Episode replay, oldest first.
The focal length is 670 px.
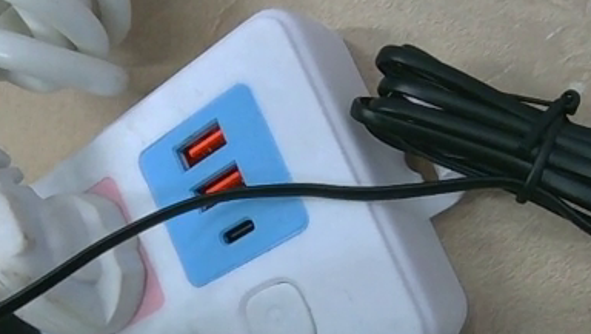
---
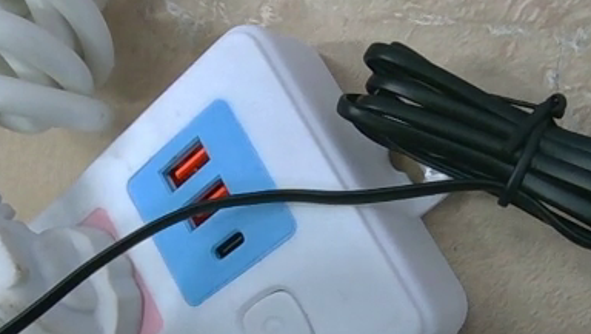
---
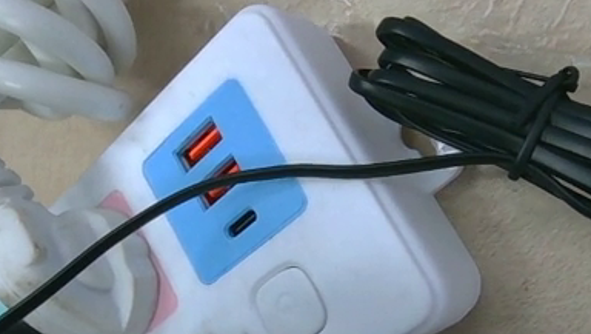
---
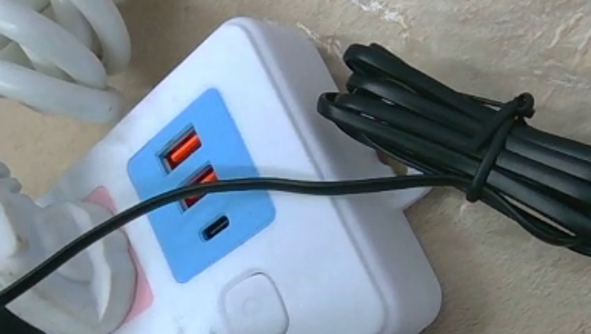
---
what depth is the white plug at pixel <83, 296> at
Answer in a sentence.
The camera sees the white plug at pixel <83, 296> at a depth of 15 cm.

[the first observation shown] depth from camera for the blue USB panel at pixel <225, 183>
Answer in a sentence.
The blue USB panel at pixel <225, 183> is at a depth of 14 cm.

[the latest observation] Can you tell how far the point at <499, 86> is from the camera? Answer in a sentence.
Judging by eye, the point at <499, 86> is 15 cm from the camera.

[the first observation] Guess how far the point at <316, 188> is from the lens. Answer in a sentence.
Looking through the camera, the point at <316, 188> is about 13 cm away.

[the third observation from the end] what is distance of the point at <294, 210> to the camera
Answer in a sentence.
The estimated depth of the point at <294, 210> from the camera is 13 cm.

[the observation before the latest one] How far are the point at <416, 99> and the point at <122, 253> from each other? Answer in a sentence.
The point at <416, 99> and the point at <122, 253> are 7 cm apart.

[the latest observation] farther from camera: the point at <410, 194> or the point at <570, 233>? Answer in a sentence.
Of the point at <410, 194> and the point at <570, 233>, the camera is farther from the point at <410, 194>.

